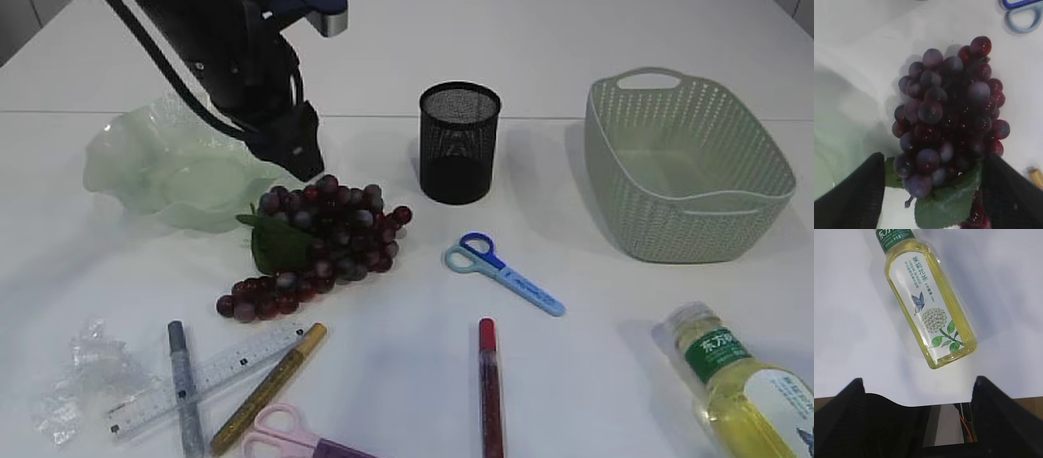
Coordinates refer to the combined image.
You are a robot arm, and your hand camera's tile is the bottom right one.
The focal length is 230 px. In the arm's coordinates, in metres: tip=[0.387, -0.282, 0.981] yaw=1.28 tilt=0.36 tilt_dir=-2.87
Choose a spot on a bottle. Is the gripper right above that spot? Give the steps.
Bottle: pixel (928, 307)
Spot straight below the gripper: (939, 344)
Gap right in the picture ≈ -0.011 m
Gap up in the picture ≈ 0.038 m
Picture right, in the arm's axes = (cos(yaw), sin(yaw)) = (cos(1.28), sin(1.28)) = (0.287, 0.958)
Picture up, in the arm's axes = (-sin(yaw), cos(yaw)) = (-0.958, 0.287)
Move = gap right · picture right + gap up · picture up = -0.011 · (0.287, 0.958) + 0.038 · (-0.958, 0.287) = (-0.040, 0.000) m
New position = tip + move = (0.387, -0.282) + (-0.040, 0.000) = (0.347, -0.282) m
Distance to move = √((-0.040)² + 0.000²) = 0.040 m
Lined up (within 0.02 m)? 0.040 ≥ 0.02, so no
